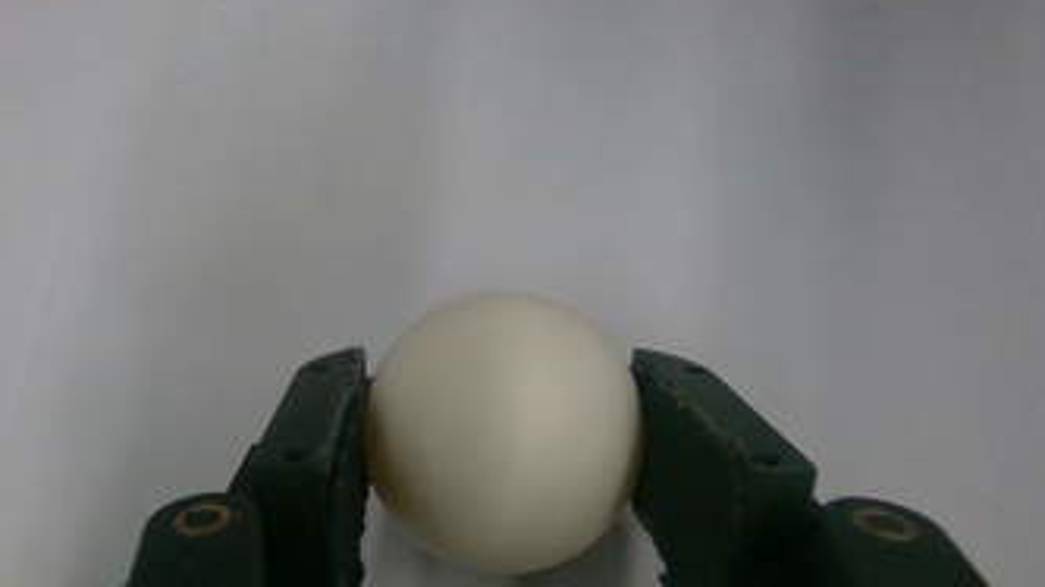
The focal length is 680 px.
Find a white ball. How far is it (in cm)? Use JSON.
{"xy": [503, 434], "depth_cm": 7.6}
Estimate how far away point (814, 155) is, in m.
0.133
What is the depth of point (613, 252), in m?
0.133
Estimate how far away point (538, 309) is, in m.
0.086
